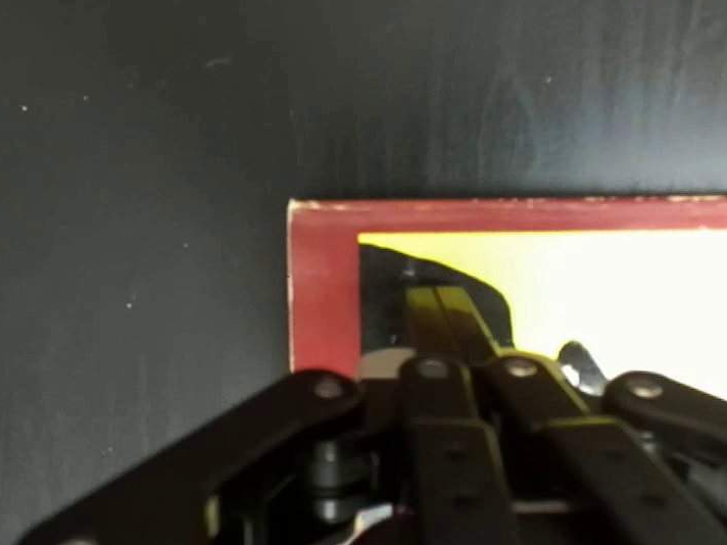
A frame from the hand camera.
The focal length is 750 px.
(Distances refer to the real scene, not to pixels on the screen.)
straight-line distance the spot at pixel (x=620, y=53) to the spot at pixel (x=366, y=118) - 6.0 cm
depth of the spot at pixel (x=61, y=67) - 18.4 cm
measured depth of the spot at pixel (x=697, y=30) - 17.7 cm
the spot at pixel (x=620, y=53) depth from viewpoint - 17.8 cm
